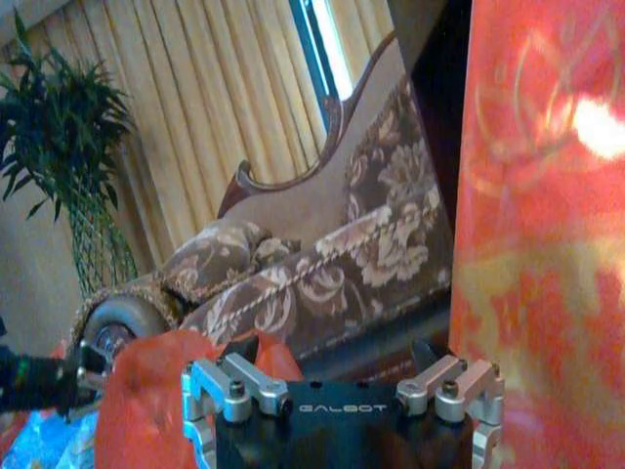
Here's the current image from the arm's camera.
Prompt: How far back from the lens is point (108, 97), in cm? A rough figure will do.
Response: About 201 cm

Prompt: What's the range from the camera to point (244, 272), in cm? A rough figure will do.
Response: About 119 cm

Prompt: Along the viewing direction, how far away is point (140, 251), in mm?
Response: About 2631 mm

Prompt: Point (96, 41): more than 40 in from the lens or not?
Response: Yes

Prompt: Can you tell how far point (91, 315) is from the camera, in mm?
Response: About 1030 mm

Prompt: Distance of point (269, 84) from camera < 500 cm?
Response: Yes

